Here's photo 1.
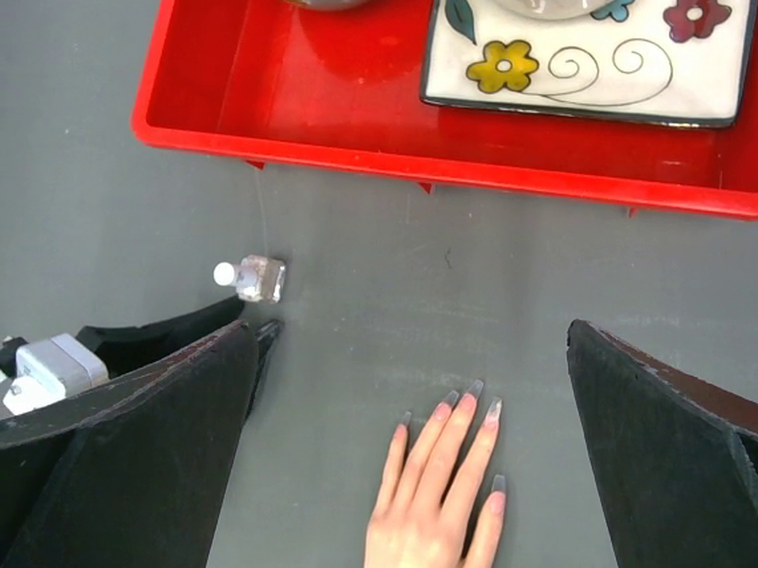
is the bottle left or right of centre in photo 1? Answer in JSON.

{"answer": "left"}

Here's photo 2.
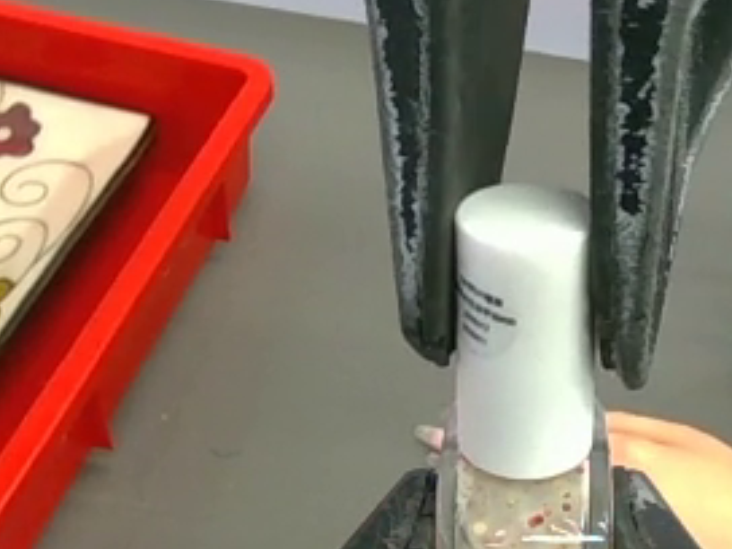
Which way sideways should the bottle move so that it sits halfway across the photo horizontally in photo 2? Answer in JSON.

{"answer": "left"}

